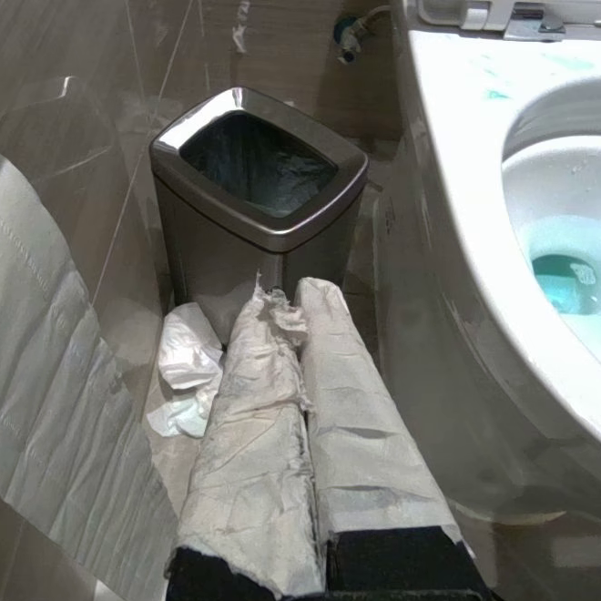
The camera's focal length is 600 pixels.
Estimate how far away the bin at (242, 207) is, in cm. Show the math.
True size ≈ 26.9 cm
Edge pixels: (167, 247), (357, 148)
Apparent size = sqrt((357 - 167)^2 + (247 - 148)^2) = 214 px
Depth = focal length * true size / apparent size = 600 * 26.9 / 214 = 75.4 cm
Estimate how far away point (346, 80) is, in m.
1.100
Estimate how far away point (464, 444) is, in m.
0.755
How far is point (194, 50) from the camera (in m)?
0.945
